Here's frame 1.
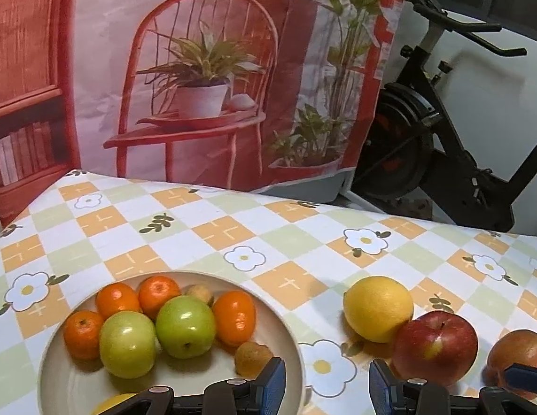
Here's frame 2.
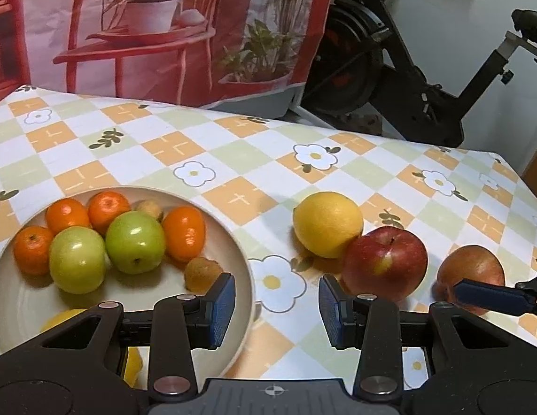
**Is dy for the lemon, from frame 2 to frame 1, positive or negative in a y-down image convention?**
positive

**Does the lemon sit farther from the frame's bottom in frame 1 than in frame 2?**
no

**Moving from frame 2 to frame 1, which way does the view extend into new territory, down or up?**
up

